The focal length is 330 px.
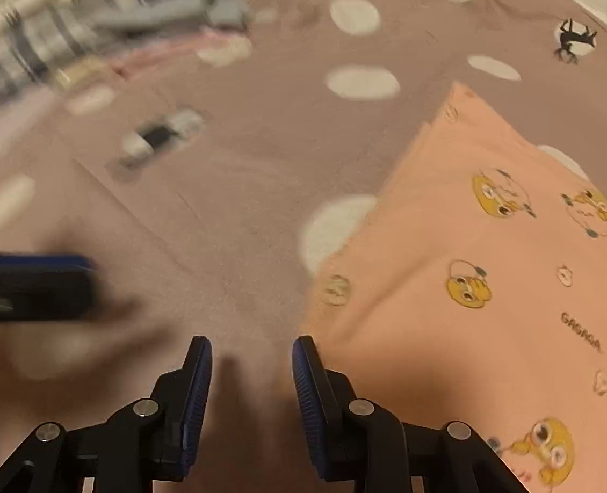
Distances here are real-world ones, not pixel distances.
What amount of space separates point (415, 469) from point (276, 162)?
7.41 inches

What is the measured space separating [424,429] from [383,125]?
0.209 m

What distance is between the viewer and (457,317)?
128 millimetres

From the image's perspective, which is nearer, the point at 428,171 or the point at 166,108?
the point at 428,171

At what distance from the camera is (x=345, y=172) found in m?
0.202

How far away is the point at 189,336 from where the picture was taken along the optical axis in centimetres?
14.0

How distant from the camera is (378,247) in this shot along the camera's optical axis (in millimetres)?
157

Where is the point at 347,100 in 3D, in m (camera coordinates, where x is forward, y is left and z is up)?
(0.258, -0.040, 0.121)

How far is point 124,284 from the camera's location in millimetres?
160

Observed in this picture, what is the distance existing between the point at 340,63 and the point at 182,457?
35.2 centimetres

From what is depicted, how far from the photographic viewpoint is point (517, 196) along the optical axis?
0.168 m

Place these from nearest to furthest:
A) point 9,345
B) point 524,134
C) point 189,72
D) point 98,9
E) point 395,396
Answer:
point 395,396
point 9,345
point 524,134
point 189,72
point 98,9

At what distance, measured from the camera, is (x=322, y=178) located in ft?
0.656

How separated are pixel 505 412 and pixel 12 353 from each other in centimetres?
25.6

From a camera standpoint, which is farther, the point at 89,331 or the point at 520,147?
the point at 520,147

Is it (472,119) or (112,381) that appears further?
(472,119)

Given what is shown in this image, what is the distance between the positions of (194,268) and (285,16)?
395 millimetres

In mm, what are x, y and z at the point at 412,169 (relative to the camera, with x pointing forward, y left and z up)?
(188, -66, 45)

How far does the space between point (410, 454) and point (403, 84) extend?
0.967 feet

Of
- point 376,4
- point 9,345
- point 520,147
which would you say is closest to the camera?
point 9,345

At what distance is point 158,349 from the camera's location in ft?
0.446

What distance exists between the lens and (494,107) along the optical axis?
0.820 feet

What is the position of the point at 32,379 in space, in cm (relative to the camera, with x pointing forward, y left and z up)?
(12.3, 14.3, -7.2)
